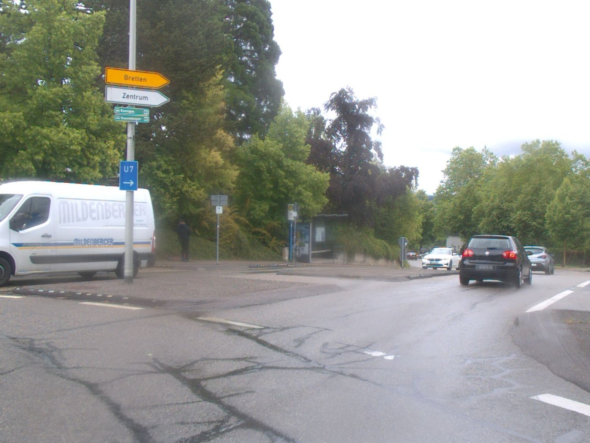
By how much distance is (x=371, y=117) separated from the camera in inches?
1880

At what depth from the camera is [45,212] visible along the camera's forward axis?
15907mm

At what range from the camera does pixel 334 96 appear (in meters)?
46.6

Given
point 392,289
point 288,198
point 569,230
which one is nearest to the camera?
point 392,289

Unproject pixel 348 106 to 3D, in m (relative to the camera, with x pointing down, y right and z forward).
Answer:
(-7.95, 3.86, 46.51)

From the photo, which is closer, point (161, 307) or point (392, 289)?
point (161, 307)

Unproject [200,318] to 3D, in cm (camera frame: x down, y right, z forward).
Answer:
(145, -148, 1009)

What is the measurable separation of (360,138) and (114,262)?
3325cm

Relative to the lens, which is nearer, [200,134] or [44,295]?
[44,295]

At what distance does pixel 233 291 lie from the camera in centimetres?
1335

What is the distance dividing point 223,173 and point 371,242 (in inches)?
787

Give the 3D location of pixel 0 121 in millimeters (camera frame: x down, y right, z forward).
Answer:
(-3359, -10416, 22857)

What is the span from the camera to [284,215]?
128 feet

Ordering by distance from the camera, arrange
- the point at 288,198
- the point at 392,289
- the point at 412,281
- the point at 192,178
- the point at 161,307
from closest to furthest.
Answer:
the point at 161,307 → the point at 392,289 → the point at 412,281 → the point at 192,178 → the point at 288,198

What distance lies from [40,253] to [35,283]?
104cm

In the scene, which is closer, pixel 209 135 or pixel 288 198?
pixel 209 135

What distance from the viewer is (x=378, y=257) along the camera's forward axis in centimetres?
5159

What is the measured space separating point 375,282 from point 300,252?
69.7 feet

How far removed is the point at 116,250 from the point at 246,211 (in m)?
20.6

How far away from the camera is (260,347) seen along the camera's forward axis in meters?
7.90

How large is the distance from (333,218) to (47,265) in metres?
32.3

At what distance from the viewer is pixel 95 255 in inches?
650

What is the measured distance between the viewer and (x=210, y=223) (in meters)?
33.1
